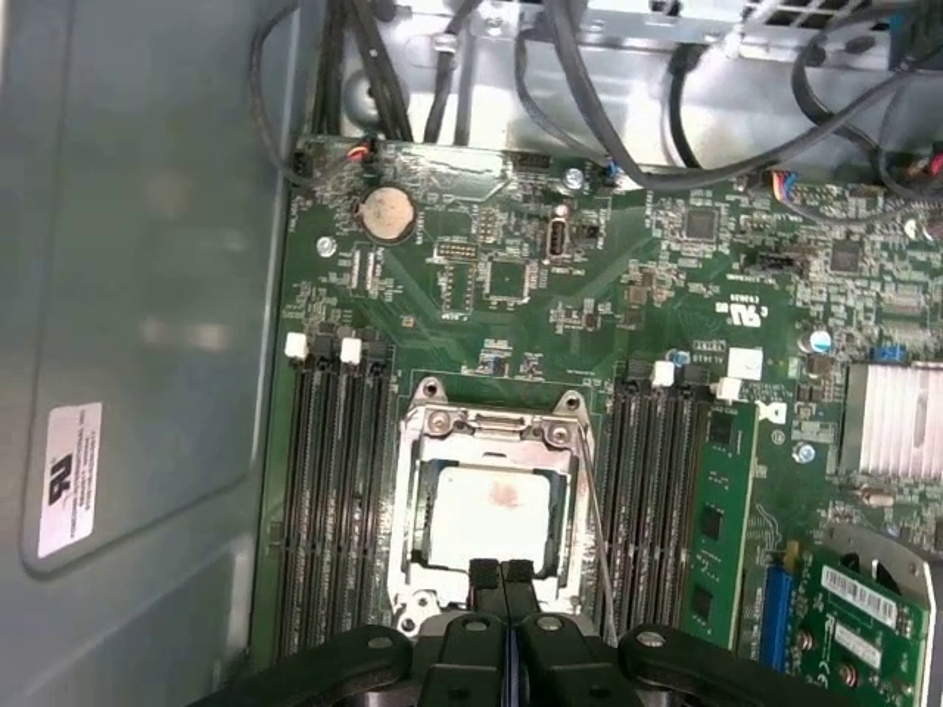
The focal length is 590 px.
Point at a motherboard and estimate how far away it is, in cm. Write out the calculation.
Position in the image: (575, 371)
Opposite edges: (595, 622), (611, 170)
Span in the image = √((611 - 595)² + (622 - 170)²) = 452 px
Real span ≈ 17.2 cm
Depth = focal length · real span / span in the image = 590 · 17.2 / 452 = 22.5 cm
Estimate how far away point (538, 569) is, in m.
0.221
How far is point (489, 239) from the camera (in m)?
0.230
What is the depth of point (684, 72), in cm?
23.1
